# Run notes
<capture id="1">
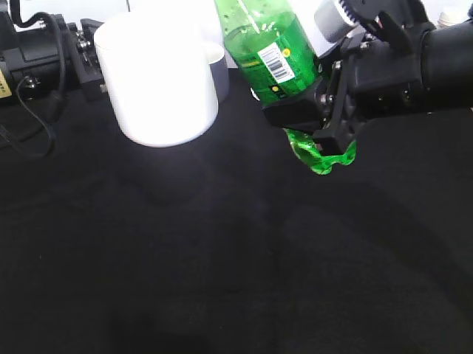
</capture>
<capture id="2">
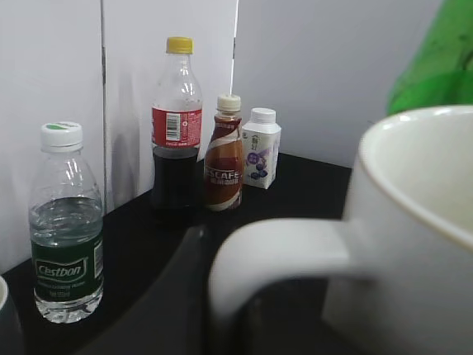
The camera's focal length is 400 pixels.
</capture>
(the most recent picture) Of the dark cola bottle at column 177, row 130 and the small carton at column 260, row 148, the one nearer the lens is the dark cola bottle.
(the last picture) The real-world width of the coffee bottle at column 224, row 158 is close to 2.0 in.
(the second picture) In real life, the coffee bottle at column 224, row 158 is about 6.4 in long.
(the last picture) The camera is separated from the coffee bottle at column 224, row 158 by 22.1 in.
